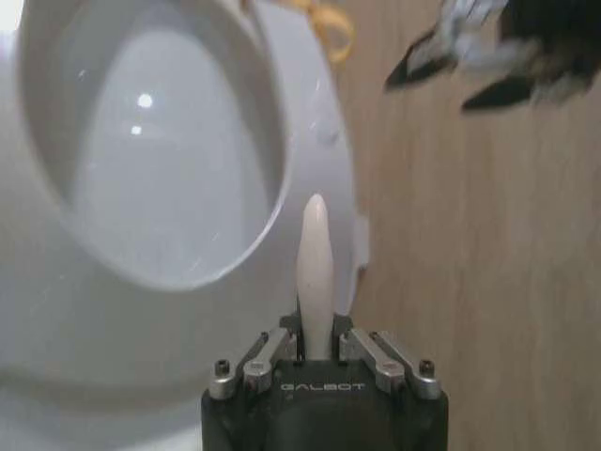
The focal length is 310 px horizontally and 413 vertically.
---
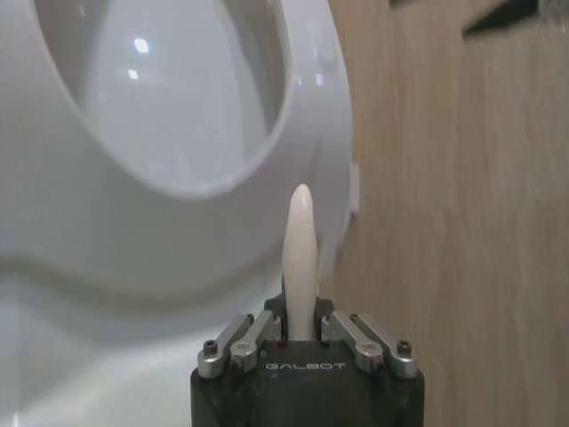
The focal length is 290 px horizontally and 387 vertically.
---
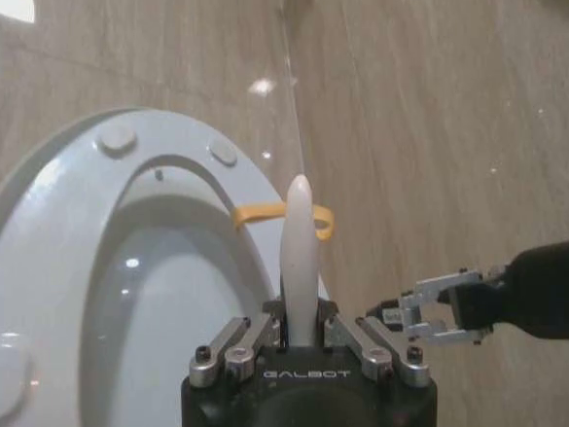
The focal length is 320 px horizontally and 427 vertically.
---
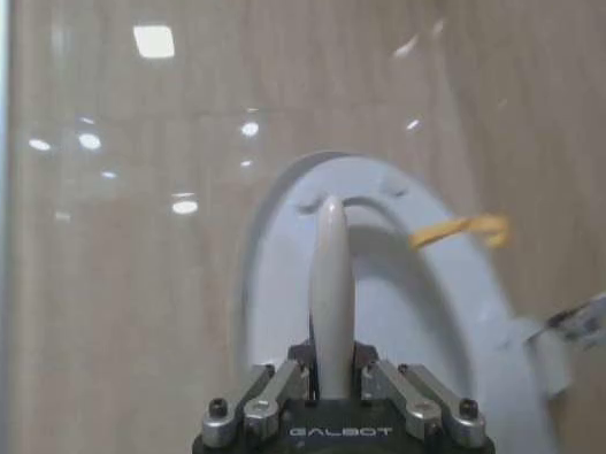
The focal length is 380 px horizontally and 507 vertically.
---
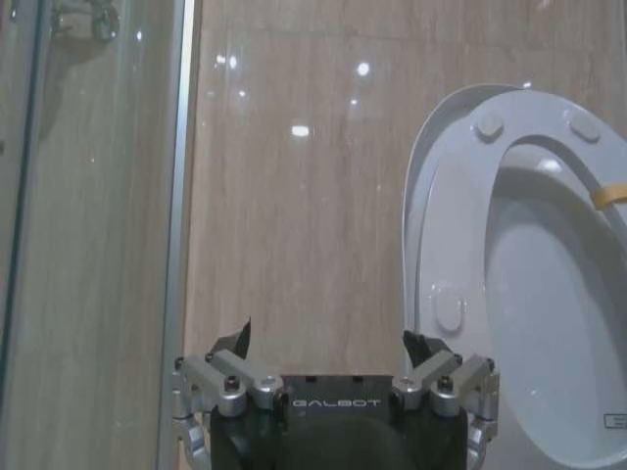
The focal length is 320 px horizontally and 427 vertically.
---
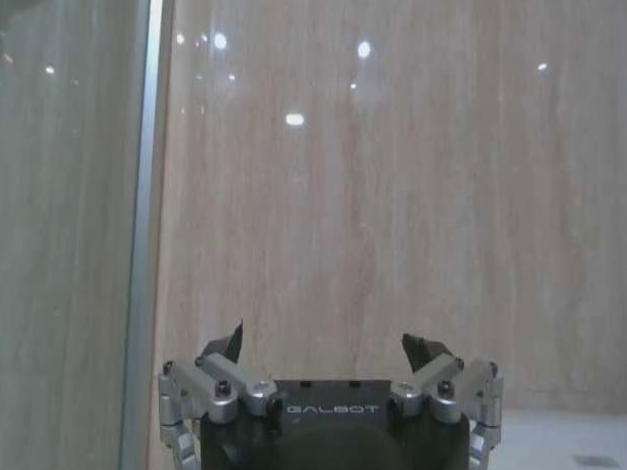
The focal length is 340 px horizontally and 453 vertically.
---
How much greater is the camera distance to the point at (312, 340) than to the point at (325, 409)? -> 38.9 centimetres
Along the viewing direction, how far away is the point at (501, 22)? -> 56.2 centimetres
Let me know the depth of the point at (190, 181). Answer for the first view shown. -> 32.4 centimetres
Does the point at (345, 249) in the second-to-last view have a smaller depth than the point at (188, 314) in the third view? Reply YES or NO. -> NO
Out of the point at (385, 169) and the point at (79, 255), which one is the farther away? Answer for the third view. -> The point at (385, 169)
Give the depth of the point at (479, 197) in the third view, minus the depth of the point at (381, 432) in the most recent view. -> 41.1 centimetres
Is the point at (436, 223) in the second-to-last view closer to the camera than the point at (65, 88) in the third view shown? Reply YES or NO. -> YES
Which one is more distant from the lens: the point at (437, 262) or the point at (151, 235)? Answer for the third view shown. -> The point at (437, 262)
